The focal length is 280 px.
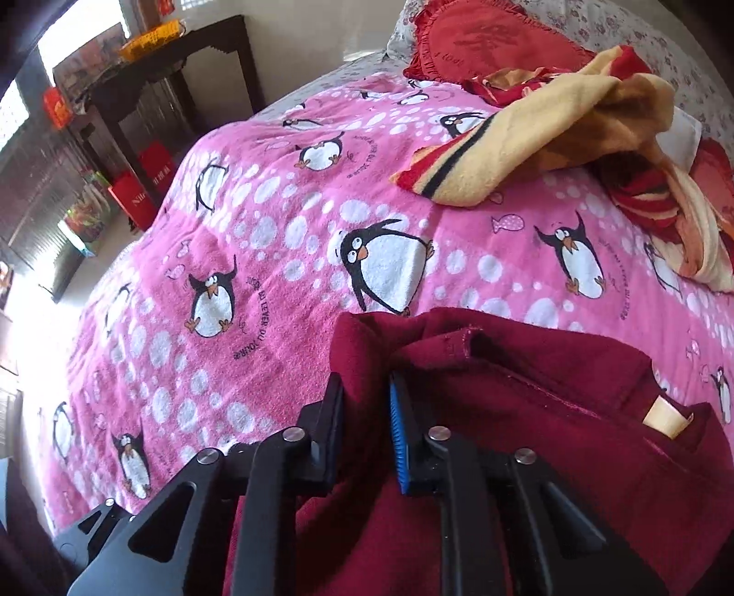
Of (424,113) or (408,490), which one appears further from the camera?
(424,113)

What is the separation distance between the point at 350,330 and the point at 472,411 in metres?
0.06

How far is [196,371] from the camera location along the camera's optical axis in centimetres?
14.7

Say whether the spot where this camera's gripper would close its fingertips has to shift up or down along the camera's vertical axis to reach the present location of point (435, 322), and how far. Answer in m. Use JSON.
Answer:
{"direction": "up", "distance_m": 0.031}

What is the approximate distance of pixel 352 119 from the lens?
26.2 cm

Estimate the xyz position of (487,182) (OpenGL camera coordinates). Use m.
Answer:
(0.065, 0.068, -0.132)

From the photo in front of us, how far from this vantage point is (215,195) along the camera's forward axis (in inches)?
8.07

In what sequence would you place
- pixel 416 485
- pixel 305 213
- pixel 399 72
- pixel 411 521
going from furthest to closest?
pixel 399 72
pixel 305 213
pixel 411 521
pixel 416 485

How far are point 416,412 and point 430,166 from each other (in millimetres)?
131

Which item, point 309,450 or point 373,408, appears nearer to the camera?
point 309,450

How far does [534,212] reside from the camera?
0.14m

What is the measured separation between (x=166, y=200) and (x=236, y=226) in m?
0.18

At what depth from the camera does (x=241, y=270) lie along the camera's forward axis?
0.562 ft

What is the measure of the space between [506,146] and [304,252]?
135mm

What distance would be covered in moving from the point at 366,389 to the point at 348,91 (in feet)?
1.33

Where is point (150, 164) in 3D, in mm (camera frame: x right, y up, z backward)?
(-1022, 675, -895)

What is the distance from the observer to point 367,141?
0.18m

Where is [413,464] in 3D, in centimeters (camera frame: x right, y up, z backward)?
(1.2, -4.1, -6.6)

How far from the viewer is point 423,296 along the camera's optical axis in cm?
14.0

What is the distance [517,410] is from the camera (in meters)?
0.10

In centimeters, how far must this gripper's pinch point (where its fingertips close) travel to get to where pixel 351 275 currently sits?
6.1

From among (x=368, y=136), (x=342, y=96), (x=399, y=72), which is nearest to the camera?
(x=368, y=136)

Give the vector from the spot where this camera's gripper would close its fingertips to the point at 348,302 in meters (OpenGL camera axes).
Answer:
(-0.012, 0.040, -0.025)

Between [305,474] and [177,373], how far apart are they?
0.13 meters

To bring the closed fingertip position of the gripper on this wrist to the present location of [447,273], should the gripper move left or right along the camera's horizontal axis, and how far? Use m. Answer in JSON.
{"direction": "right", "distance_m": 0.038}

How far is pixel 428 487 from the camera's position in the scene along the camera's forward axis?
0.201ft

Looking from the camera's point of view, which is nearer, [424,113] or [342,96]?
[424,113]
